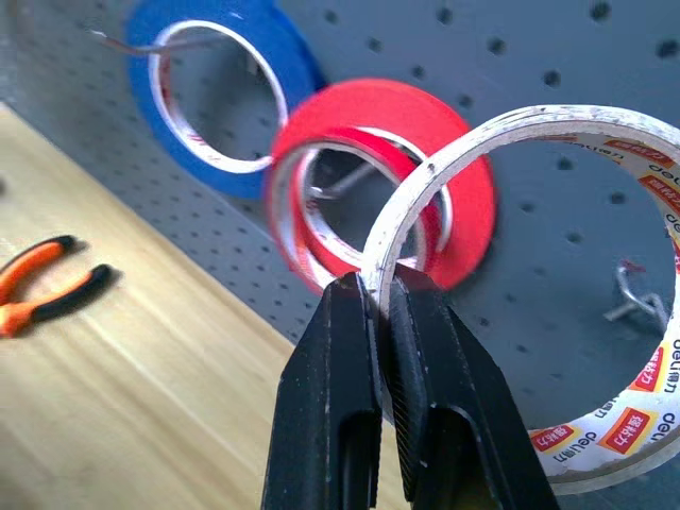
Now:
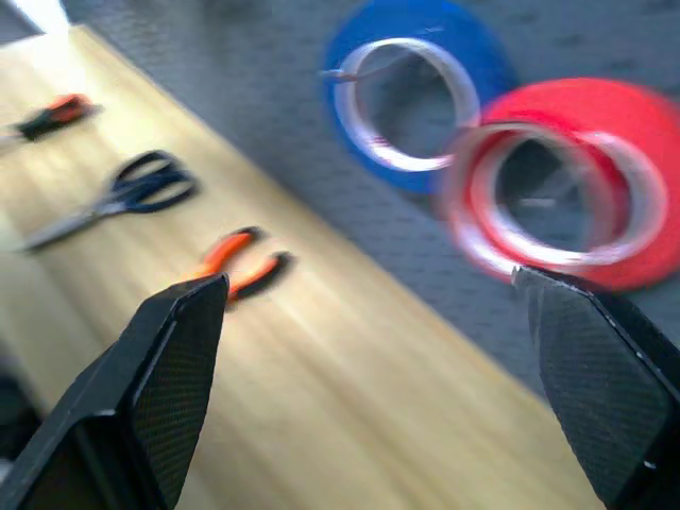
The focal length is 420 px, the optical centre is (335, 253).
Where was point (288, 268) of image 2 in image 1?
[108, 283]
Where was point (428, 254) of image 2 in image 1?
[264, 266]
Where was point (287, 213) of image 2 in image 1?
[114, 222]
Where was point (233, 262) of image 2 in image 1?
[37, 279]
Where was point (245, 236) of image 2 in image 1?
[56, 247]
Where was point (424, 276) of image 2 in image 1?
[262, 291]
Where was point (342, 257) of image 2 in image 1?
[176, 272]
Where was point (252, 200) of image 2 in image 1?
[70, 207]
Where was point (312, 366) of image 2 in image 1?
[131, 396]
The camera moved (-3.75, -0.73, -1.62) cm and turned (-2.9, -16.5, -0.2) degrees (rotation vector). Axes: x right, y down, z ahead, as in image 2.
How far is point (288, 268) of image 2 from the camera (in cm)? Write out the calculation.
In image 1: (108, 283)
Lens distortion: small
Corrected for the turn = (108, 283) rotated by (2.9, 16.5, 0.2) degrees = (247, 259)
Shift in x = 247 - 288 = -41 px
Pixels from centre = 247 - 335 = -88 px
Depth = (focal length * move right - pixels from centre * move ahead) / shift = (420 * (-3.75) - (-88) * (-1.62)) / (-41) = (-1575 - 142.56) / (-41) = -1717.56 / (-41) = 41.9 cm
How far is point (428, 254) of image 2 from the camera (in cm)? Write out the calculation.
In image 1: (264, 266)
Lens distortion: small
Corrected for the turn = (264, 266) rotated by (2.9, 16.5, 0.2) degrees = (386, 245)
Shift in x = 386 - 428 = -42 px
Pixels from centre = 386 - 335 = 51 px
Depth = (focal length * move right - pixels from centre * move ahead) / shift = (420 * (-3.75) - 51 * (-1.62)) / (-42) = (-1575 - (-82.62)) / (-42) = -1492.38 / (-42) = 35.5 cm
